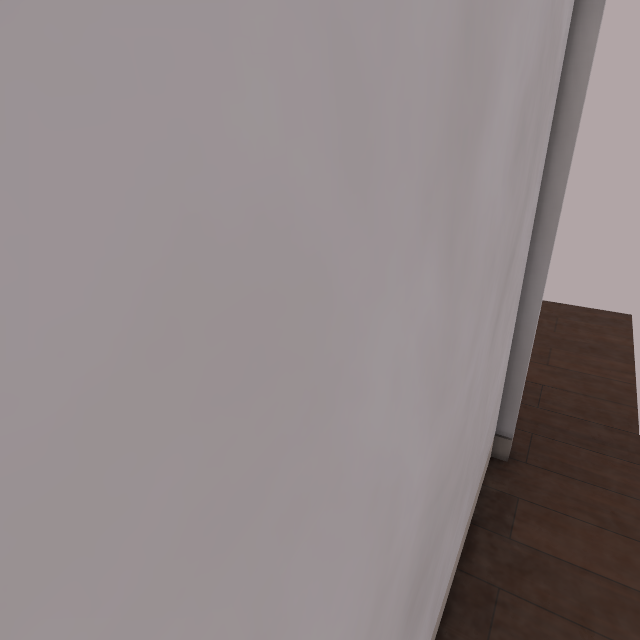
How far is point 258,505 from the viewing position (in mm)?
163

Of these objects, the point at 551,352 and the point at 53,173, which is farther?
the point at 551,352

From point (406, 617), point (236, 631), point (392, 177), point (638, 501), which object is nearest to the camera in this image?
point (236, 631)

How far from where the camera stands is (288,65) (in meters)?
0.127

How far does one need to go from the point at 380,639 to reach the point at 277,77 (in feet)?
1.589

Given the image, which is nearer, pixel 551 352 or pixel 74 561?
pixel 74 561

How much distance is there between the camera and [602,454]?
1344 mm

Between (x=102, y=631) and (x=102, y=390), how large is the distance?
2.53 inches

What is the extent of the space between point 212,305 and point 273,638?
171 millimetres

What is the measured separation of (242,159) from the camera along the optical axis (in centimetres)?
11.8

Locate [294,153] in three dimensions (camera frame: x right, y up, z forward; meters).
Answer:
(-0.008, 0.053, 0.138)

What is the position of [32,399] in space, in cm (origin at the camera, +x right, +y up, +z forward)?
(-5.4, -1.5, 8.2)

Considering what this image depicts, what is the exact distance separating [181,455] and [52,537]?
0.035m

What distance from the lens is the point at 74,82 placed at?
77 mm

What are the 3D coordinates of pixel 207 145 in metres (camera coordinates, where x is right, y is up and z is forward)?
(-0.028, 0.043, 0.106)

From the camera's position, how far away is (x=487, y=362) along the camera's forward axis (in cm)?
74.7

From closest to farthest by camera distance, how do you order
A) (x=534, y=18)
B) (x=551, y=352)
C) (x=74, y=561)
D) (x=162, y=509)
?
1. (x=74, y=561)
2. (x=162, y=509)
3. (x=534, y=18)
4. (x=551, y=352)

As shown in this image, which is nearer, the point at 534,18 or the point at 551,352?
the point at 534,18

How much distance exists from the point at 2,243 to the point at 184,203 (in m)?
0.041

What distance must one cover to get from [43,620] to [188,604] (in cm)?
5.4

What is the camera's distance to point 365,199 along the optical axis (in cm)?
19.1

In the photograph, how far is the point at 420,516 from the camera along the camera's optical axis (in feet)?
1.558

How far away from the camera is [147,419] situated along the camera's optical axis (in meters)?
0.107
